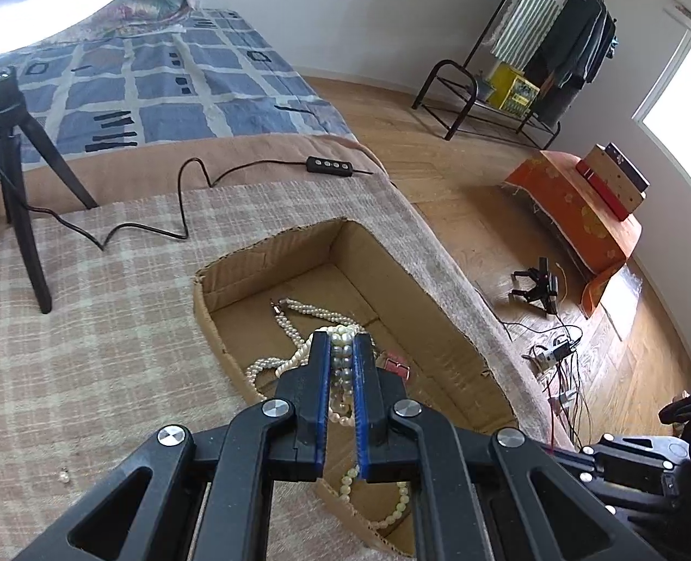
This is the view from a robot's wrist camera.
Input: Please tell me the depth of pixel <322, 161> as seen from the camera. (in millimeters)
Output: 451 mm
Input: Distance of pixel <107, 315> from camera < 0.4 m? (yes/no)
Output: yes
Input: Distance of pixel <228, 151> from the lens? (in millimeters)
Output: 404 mm
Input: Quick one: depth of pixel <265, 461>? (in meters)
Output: 0.065 m
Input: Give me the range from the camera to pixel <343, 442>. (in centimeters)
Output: 24.7 cm
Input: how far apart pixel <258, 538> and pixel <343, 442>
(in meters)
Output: 0.220 m
